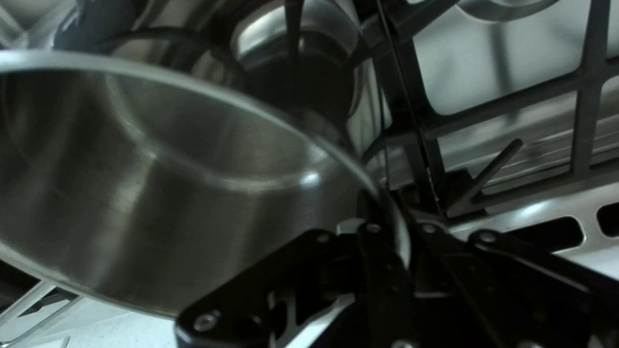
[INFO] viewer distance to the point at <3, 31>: 23.7 centimetres
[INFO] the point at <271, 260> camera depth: 10.9 centimetres
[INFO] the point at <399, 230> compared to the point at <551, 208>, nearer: the point at <399, 230>
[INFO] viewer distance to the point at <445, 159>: 32.0 centimetres
